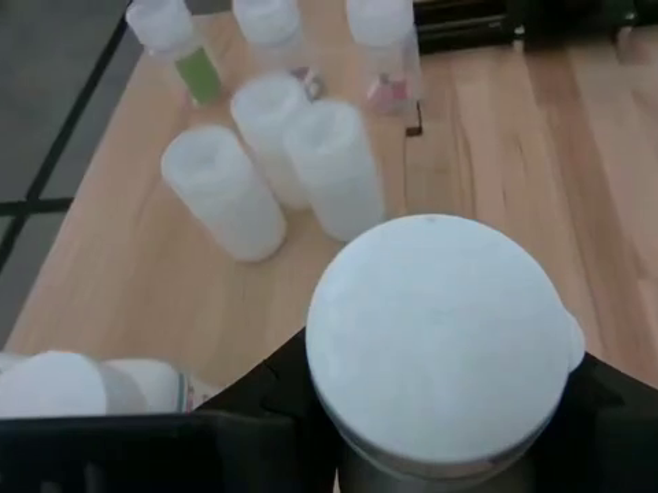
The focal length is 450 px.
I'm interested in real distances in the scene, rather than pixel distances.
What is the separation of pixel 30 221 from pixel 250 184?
1.95 meters

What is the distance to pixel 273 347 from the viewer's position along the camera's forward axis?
193 mm

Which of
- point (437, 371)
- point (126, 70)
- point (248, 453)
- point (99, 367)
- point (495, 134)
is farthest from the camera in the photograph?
point (126, 70)

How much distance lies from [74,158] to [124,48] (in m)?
0.75

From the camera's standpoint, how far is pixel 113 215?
0.26 metres

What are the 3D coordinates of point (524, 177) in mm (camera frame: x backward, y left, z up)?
(-377, -173, 61)

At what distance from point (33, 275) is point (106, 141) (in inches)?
62.99

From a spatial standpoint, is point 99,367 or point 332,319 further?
point 99,367

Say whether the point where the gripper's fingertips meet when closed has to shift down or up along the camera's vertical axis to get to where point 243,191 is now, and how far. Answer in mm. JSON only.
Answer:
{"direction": "up", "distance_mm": 43}

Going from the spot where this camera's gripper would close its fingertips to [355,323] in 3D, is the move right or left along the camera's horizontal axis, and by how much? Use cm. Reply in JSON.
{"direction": "left", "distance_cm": 1.7}

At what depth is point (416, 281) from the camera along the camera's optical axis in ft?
0.24

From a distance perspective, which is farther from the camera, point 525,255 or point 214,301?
point 214,301

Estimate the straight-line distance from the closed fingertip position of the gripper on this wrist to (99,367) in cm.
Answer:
7.8

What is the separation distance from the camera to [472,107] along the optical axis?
43.5 cm

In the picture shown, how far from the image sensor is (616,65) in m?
0.42

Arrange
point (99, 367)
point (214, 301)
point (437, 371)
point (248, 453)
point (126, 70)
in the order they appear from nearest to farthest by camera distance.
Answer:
point (248, 453) → point (437, 371) → point (99, 367) → point (214, 301) → point (126, 70)

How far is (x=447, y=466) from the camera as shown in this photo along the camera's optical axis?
6.0 centimetres

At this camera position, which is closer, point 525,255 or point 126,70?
point 525,255

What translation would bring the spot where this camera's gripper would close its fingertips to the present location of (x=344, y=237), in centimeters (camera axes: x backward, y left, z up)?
(-10.3, 1.3, 2.4)

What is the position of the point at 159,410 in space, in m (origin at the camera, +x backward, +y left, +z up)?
(-0.123, 0.045, -0.044)

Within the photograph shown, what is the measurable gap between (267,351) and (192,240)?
7.8 cm

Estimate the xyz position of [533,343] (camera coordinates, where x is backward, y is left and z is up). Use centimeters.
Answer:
(-6.6, -3.2, -1.5)

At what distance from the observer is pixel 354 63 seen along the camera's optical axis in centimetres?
28.1

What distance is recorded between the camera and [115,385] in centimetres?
11.4

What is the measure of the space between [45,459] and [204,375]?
0.16 m

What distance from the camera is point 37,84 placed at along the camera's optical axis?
2.37 meters

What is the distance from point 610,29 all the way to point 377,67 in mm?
357
